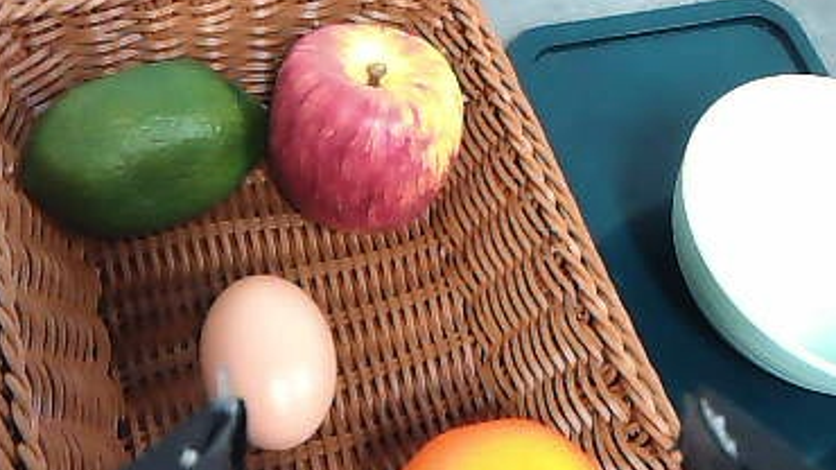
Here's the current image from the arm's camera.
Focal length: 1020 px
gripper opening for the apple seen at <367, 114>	6.7 centimeters.
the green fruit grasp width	5.5 centimeters.
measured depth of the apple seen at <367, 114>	34.8 centimeters.
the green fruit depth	34.4 centimeters.
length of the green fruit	8.3 centimeters.
